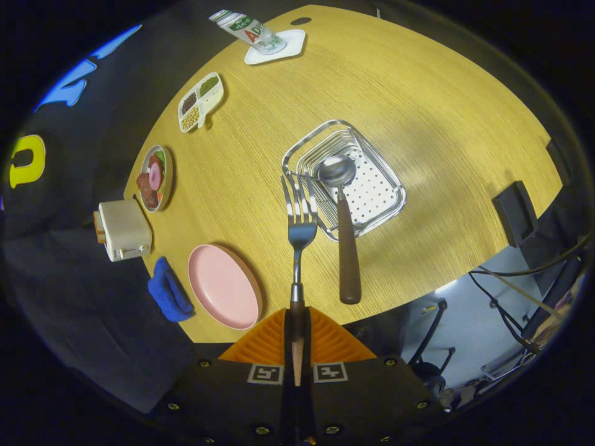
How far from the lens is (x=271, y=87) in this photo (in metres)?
0.30

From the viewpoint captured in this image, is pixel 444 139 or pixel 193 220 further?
pixel 193 220

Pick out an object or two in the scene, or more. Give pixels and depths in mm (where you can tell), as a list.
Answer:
- table [424, 93]
- holder [370, 189]: 242 mm

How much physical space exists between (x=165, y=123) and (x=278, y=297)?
0.67 metres

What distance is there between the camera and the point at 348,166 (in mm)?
234

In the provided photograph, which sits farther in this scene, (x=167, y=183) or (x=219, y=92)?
(x=167, y=183)

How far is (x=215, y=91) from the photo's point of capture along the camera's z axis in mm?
342

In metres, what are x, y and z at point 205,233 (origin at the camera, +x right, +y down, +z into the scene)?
(-0.192, 0.024, 0.394)

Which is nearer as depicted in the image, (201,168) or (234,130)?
(234,130)

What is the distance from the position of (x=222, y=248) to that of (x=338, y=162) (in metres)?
0.25

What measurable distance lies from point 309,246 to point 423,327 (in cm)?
106.7

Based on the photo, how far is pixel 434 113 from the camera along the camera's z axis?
0.626 ft

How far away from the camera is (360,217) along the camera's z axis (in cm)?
25.0

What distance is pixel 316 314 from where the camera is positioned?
0.12 m

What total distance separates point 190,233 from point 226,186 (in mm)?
168

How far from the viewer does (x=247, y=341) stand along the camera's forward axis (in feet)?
0.29

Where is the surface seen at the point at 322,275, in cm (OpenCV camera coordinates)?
(3.6, 8.8, 28.4)

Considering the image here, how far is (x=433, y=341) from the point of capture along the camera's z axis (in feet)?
2.58
